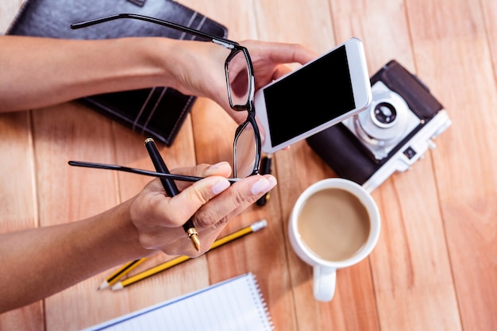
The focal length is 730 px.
From the image, the width of the eyeglasses is estimated at 14.9 centimetres.
From the image, the width of the white smartphone is estimated at 6.2 centimetres.
From the image, the width of the white coffee mug is estimated at 9.7 centimetres.
Along its longest axis, the yellow pencil located at (186, 258) measures 18.4 centimetres.
The distance from the camera to the yellow pencil located at (186, 258) comes out to 80.0 centimetres.
Measured end to end, the white smartphone is approximately 11.5 centimetres.
Based on the photo, the length of the vintage camera is estimated at 13.4 centimetres.
The vintage camera located at (384, 130) lies at a distance from the yellow pencil located at (186, 258) of about 25.4 centimetres.
